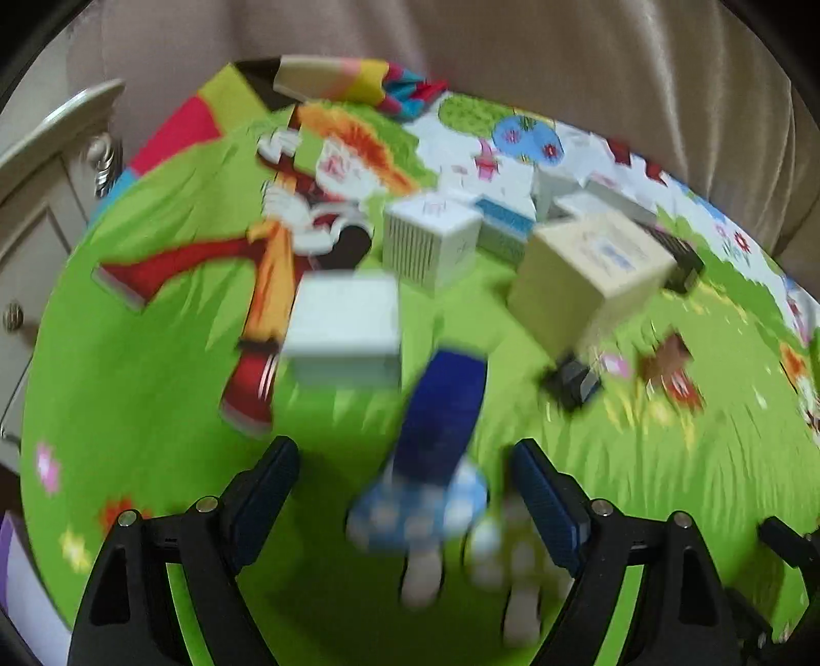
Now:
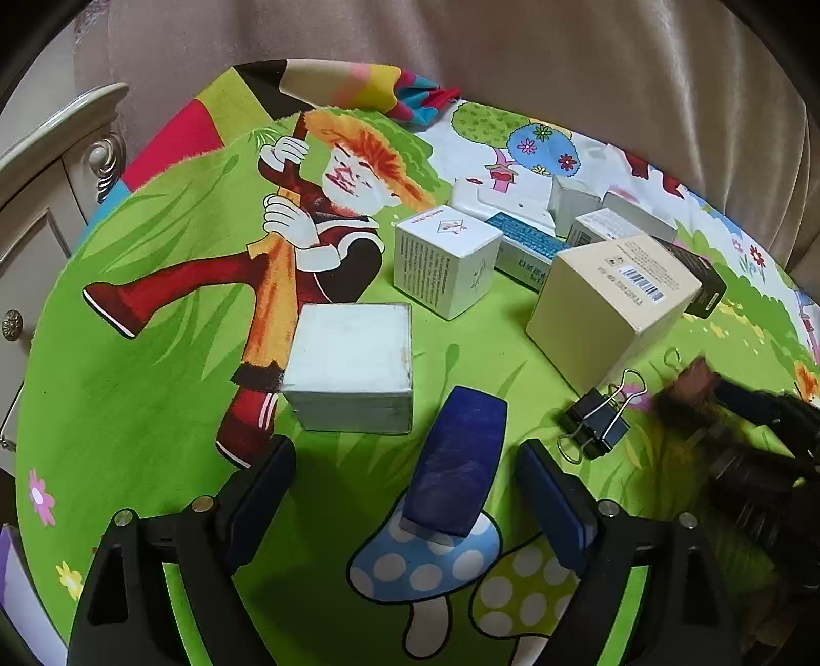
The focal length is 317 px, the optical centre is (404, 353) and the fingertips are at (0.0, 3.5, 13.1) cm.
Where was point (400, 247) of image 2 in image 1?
[388, 229]
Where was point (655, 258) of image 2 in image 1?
[628, 235]
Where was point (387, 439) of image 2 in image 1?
[377, 402]
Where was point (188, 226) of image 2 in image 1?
[193, 209]
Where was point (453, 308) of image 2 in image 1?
[438, 282]
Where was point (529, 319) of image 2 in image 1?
[510, 293]
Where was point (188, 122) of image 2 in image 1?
[189, 115]
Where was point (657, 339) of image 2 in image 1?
[633, 311]
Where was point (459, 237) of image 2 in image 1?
[442, 218]
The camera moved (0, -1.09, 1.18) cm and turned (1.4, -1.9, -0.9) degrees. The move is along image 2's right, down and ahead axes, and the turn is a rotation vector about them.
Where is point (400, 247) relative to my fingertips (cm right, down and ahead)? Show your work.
In image 1: (388, 229)
Lens distortion: too large to triangulate
Depth by eye ≈ 15.2 cm
Right of the camera ≈ -0.2 cm
Down from the camera ≈ -5.3 cm
Offset = (right, down, depth) - fingertips = (-0.2, -5.3, 15.2) - (0.0, 3.5, 13.1) = (-0.2, -8.8, 2.1) cm
Between the fingers? no
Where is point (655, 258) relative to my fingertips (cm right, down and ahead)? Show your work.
In image 1: (628, 235)
Lens distortion: too large to triangulate
Depth by eye ≈ 12.5 cm
Right of the camera ≈ 13.6 cm
Down from the camera ≈ -5.2 cm
Offset = (right, down, depth) - fingertips = (13.6, -5.2, 12.5) - (0.0, 3.5, 13.1) = (13.6, -8.7, -0.6) cm
Between the fingers? no
